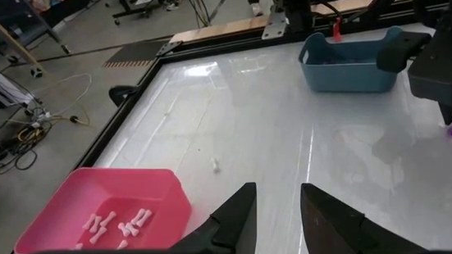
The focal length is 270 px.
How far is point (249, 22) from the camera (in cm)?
68.5
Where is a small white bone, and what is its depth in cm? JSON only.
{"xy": [102, 231], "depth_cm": 37.2}
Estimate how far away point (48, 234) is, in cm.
34.7
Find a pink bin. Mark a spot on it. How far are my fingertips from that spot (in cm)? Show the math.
Where the fingertips would meet: at (279, 194), depth ≈ 11.0 cm
Pink bin: at (98, 191), depth ≈ 40.7 cm
Ahead = object depth − fingertip depth = 40.7 − 11.0 = 29.7 cm
Right of the fingertips ≈ -25.1 cm
Down from the fingertips ≈ 4.7 cm
Total distance = √(ahead² + right² + down²) = √(29.7² + (-25.1)² + 4.7²) = 39.2 cm
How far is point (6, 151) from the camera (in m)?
2.404
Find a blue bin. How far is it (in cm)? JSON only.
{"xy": [337, 71], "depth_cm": 39.6}
